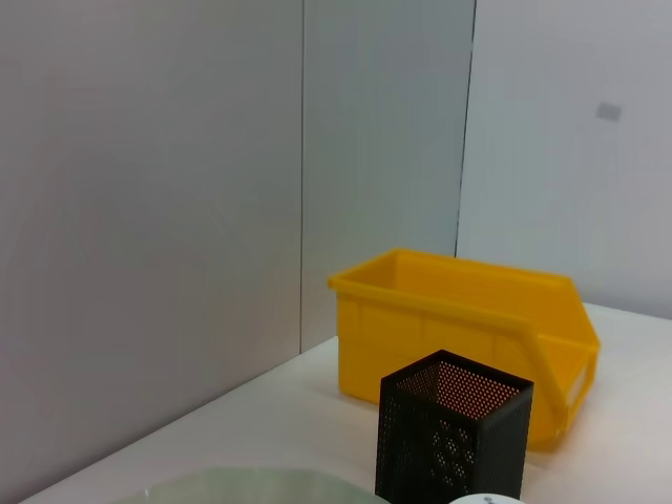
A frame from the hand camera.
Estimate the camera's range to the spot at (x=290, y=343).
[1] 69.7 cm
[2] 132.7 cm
1
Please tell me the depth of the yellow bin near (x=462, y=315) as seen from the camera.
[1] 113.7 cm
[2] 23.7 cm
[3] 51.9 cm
3
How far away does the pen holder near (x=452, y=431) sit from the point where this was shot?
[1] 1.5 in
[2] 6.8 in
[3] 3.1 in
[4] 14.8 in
4
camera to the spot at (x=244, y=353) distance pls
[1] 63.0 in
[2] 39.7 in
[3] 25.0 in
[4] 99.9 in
3
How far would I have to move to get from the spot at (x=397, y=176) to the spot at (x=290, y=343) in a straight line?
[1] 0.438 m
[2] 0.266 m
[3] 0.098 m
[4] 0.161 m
2
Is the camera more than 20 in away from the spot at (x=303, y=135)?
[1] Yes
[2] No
1
